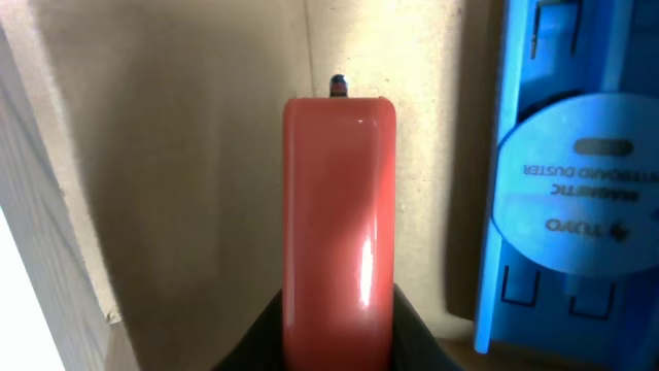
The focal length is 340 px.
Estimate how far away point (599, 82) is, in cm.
8.8
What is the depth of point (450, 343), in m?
0.15
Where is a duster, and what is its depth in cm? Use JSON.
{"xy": [577, 175], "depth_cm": 9.1}
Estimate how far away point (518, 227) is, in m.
0.10
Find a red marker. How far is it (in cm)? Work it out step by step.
Location: (340, 217)
Edges: (283, 233), (394, 234)
Apparent size = √((394 - 283)² + (234 - 233)²) = 111 px
Actual size ≈ 2.2 cm
Depth = focal length · actual size / apparent size = 340 · 2.2 / 111 = 6.7 cm
